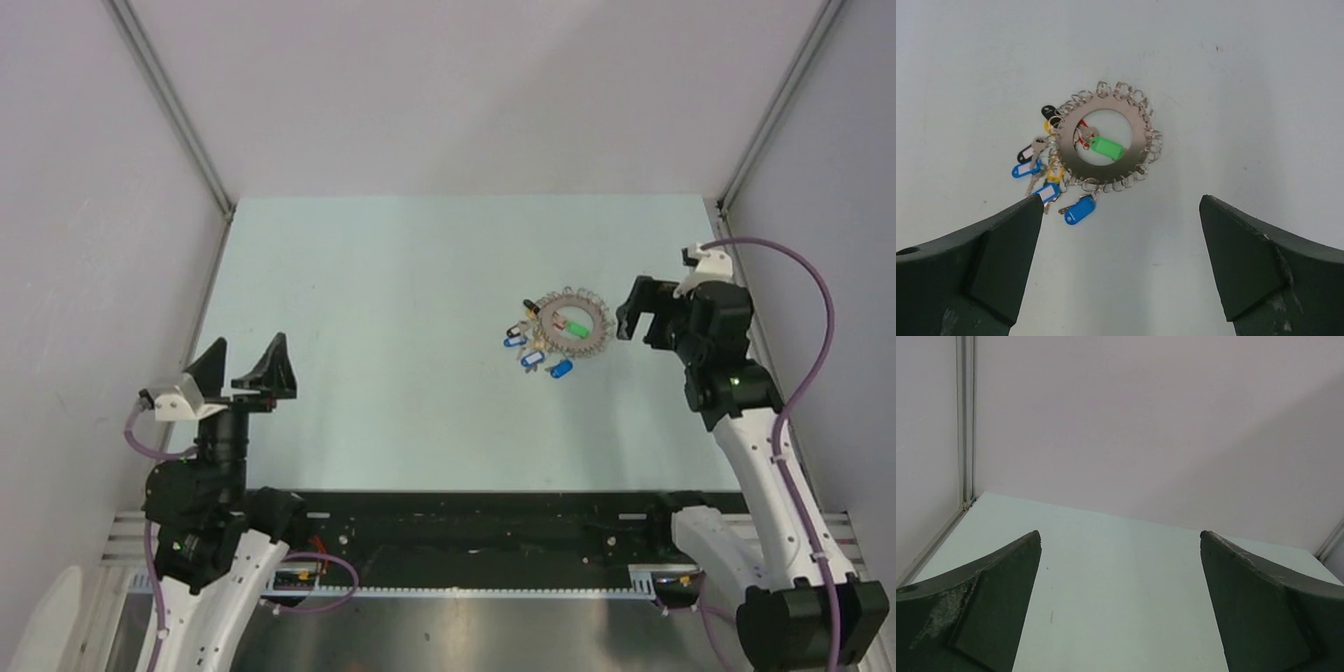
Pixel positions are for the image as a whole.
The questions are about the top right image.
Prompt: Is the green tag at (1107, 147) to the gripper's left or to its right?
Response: The answer is left.

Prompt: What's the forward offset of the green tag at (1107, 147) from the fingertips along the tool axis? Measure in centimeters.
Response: It's 18.3 cm.

